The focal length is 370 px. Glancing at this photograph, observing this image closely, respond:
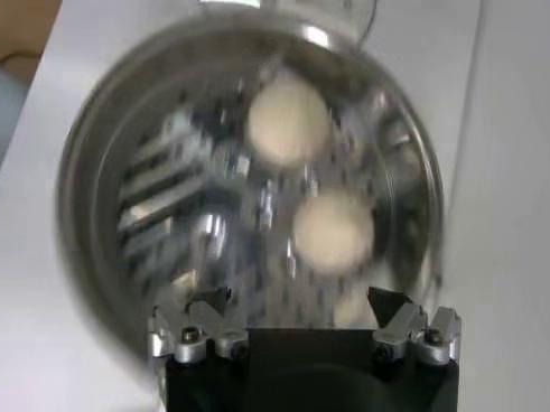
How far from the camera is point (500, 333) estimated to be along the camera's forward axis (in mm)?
433

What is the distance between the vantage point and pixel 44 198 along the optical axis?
0.46 m

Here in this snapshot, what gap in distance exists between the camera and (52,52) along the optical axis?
0.47 meters

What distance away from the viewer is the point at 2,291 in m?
0.44

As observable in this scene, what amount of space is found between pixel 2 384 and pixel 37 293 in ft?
0.36

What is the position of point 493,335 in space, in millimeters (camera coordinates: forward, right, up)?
(441, 269, -159)

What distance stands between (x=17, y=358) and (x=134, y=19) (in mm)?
455

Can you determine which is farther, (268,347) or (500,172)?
(500,172)

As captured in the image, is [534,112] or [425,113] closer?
[534,112]

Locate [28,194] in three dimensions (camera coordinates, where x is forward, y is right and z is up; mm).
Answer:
(457, -305, 15)

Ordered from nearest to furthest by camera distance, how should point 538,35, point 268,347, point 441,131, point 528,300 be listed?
point 268,347
point 528,300
point 538,35
point 441,131

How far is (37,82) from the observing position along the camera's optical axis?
46.8 centimetres

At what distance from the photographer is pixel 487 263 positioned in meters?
0.48

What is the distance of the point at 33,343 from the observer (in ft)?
1.47

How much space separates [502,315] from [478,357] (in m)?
0.06

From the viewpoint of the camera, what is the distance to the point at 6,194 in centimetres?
45.2

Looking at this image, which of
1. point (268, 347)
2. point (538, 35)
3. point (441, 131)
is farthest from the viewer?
point (441, 131)

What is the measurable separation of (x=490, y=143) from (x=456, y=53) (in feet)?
0.62

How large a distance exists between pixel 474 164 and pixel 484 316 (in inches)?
8.78

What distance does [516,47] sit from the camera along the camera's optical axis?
51.9 centimetres

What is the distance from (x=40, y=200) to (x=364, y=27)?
20.69 inches

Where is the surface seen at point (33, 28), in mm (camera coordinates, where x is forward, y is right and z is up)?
(1146, -751, 551)

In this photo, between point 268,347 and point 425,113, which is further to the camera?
point 425,113
